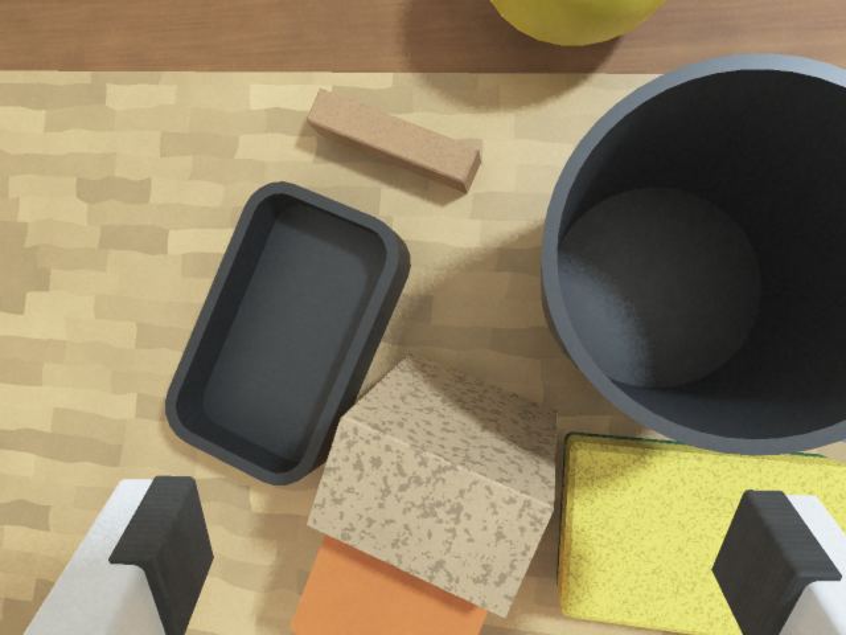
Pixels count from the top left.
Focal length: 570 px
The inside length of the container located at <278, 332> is 3.7 inches.
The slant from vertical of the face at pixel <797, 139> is 2°.
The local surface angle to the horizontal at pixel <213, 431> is 90°.
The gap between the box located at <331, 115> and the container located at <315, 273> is 0.9 inches.
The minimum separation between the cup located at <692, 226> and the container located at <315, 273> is 1.9 inches.
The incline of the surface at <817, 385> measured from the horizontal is 88°.
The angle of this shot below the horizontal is 81°.
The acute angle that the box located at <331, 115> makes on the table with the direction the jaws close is 22°.
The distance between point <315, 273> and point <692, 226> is 5.6 inches.
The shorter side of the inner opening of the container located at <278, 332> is 2.1 inches.
